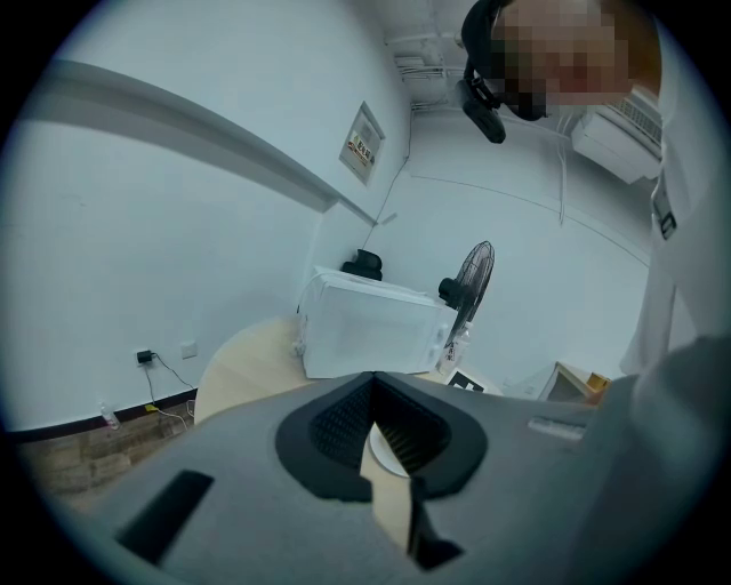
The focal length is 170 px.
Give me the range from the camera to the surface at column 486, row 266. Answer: About 103 cm
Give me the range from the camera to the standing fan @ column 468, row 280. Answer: About 108 cm
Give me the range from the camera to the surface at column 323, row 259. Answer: About 135 cm
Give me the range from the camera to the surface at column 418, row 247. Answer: About 168 cm
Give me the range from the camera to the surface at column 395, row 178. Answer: About 175 cm
